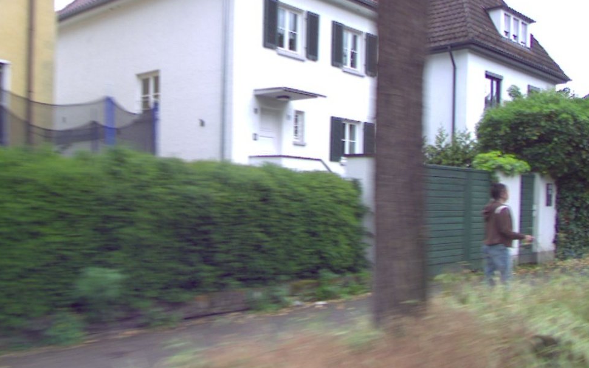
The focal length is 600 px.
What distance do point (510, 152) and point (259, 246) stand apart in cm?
755

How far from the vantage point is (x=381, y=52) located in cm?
418

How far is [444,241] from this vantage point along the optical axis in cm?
1091

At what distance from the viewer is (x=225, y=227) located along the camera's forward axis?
6788 millimetres

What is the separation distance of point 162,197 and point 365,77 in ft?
49.2

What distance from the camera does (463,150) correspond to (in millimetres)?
22073

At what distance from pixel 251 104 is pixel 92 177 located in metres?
10.6

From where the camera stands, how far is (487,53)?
2628 cm

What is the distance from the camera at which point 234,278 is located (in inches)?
290

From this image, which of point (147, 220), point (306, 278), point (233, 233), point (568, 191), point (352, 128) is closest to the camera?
point (147, 220)

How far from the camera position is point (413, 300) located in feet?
27.0

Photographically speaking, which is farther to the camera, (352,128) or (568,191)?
(352,128)

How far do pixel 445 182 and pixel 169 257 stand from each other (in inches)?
238

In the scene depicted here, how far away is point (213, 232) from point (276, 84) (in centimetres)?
1060

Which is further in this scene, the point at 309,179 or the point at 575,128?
the point at 575,128

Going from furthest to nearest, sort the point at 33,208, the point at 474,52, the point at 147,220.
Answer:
the point at 474,52 > the point at 147,220 > the point at 33,208

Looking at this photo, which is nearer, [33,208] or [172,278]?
[33,208]

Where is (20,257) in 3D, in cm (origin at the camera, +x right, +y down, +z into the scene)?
(-232, 60, 483)

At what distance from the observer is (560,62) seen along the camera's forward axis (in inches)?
1275

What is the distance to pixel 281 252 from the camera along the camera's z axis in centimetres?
761

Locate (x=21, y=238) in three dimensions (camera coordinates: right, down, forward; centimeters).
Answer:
(-232, 45, 484)

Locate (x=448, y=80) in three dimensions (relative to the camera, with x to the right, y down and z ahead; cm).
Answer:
(598, -395, 2573)

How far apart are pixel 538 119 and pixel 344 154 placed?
707 centimetres
